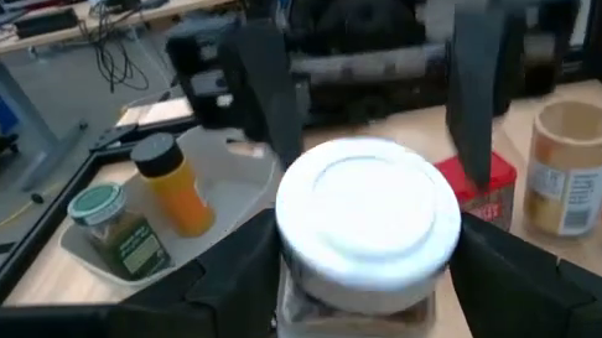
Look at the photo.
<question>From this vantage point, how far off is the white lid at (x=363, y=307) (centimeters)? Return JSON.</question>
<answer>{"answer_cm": 9}</answer>
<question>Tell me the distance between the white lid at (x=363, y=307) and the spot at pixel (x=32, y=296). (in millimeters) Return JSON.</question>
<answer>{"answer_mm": 470}</answer>
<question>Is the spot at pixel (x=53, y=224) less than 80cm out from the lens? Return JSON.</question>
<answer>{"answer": true}</answer>
